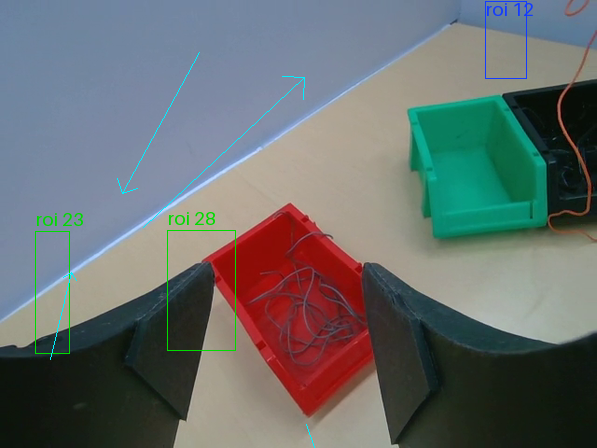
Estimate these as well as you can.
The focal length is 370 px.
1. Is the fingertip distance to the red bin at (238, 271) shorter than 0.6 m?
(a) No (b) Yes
b
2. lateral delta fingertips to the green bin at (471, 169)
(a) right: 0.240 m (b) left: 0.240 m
a
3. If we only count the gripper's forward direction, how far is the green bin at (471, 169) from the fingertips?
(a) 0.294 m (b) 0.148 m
a
